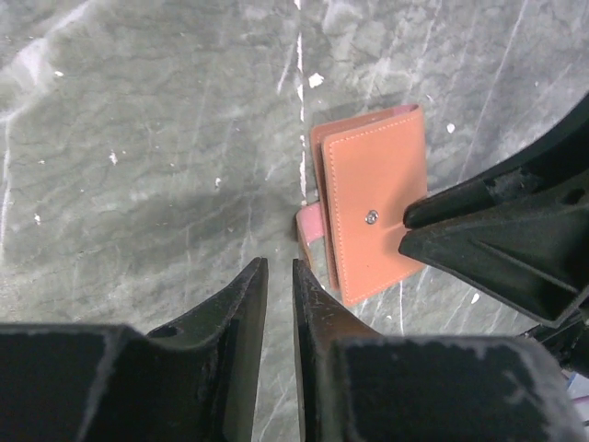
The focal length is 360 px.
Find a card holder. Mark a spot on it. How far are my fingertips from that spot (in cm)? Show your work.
Where the fingertips would meet: pixel (296, 269), depth ≈ 14.9 cm
Card holder: pixel (369, 157), depth ≈ 19.4 cm
Forward = object depth − fingertip depth = 19.4 − 14.9 = 4.5 cm
Right of the fingertips ≈ 4.0 cm
Down from the fingertips ≈ -5.4 cm
Total distance = √(forward² + right² + down²) = √(4.5² + 4.0² + (-5.4)²) = 8.1 cm
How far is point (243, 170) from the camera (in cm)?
18.2
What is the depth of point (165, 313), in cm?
18.3
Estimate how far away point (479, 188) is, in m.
0.191
